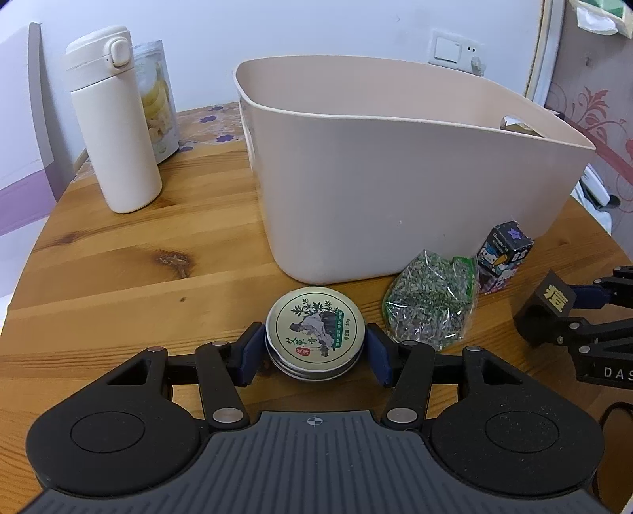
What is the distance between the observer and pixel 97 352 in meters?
0.150

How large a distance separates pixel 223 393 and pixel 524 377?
0.086 m

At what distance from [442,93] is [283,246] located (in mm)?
283

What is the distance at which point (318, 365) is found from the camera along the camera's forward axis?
0.417 ft

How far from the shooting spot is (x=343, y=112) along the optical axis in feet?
0.941

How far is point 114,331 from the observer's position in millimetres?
163

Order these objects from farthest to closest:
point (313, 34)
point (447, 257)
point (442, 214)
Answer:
point (313, 34), point (447, 257), point (442, 214)

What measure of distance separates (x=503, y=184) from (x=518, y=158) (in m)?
0.019

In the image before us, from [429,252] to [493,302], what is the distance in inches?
2.88

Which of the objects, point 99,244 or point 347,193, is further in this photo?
point 99,244

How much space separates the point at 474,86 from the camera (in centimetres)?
27.7

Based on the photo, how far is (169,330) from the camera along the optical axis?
0.168 m

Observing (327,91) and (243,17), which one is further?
(243,17)

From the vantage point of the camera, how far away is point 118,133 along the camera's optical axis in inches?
7.62

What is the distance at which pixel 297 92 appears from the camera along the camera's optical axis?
26.0 cm

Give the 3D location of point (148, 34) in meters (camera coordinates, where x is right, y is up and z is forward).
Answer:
(-0.286, 0.387, 0.332)

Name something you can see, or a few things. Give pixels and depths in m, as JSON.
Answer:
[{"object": "bin", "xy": [356, 190], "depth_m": 0.129}]

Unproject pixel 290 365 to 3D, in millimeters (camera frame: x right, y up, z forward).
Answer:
(-11, -48, 128)
